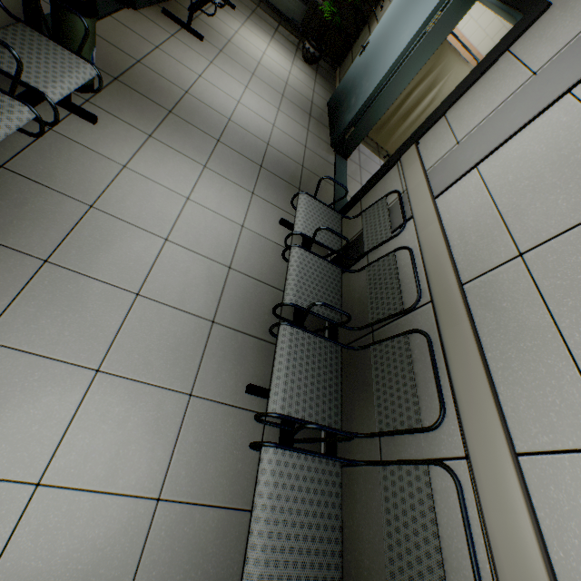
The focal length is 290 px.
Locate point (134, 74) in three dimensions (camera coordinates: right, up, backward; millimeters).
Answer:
(-1521, 2106, -2838)

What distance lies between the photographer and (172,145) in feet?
8.66

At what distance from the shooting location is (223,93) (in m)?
3.54

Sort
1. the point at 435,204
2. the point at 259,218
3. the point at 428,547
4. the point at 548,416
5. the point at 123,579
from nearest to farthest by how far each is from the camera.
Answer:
the point at 548,416
the point at 428,547
the point at 123,579
the point at 435,204
the point at 259,218

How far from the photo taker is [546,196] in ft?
4.50

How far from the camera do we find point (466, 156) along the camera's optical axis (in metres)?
1.90

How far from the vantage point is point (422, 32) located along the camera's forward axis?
3227 millimetres

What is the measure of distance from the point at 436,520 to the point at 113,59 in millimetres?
4204

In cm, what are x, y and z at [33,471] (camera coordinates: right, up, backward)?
(-109, -77, -124)

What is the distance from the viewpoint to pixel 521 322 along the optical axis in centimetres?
125

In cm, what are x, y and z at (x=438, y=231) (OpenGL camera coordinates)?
(93, 37, -182)

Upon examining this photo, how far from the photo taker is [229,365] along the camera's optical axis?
191cm

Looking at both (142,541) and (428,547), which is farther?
(142,541)

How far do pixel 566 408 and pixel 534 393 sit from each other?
4.1 inches

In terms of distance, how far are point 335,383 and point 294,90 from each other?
488cm

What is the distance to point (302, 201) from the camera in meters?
2.47

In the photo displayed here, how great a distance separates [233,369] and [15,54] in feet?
6.55

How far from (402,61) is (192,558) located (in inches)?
189

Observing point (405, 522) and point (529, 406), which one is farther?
point (405, 522)

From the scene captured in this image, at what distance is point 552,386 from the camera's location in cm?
108

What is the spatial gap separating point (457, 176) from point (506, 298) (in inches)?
37.8

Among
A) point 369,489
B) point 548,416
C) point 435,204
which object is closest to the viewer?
point 548,416

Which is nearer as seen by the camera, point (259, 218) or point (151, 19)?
point (259, 218)
